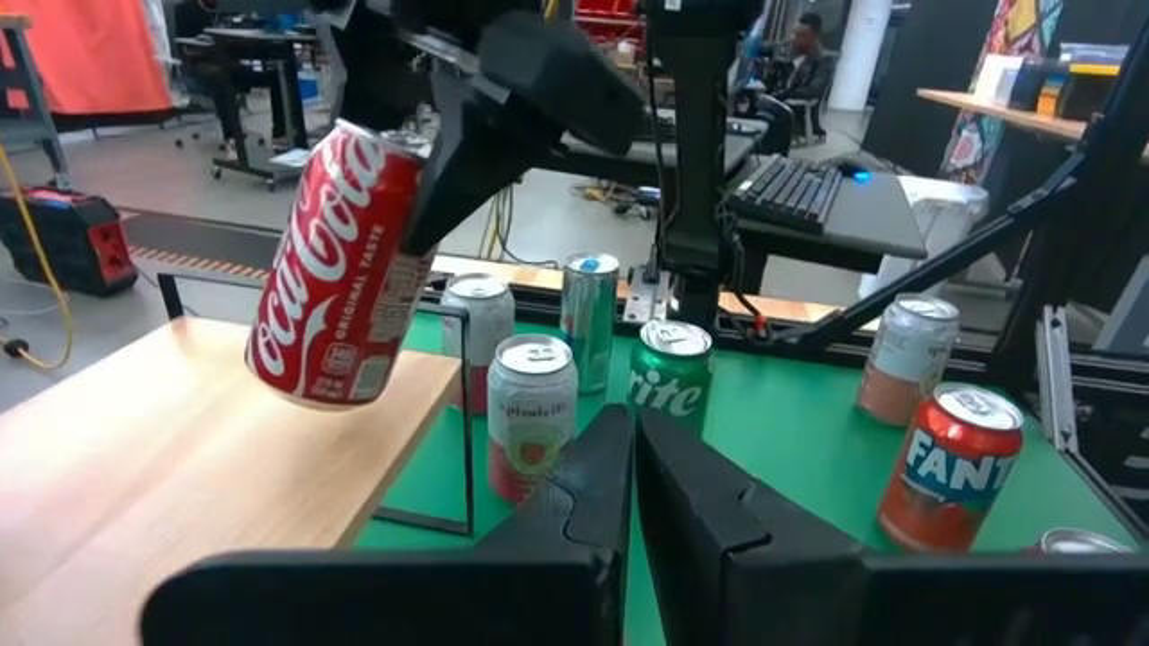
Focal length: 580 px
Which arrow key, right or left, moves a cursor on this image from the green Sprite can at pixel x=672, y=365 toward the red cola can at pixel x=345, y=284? left
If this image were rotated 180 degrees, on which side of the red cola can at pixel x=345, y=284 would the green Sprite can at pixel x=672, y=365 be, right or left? left
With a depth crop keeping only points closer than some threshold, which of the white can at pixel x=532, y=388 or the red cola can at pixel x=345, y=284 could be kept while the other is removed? the red cola can
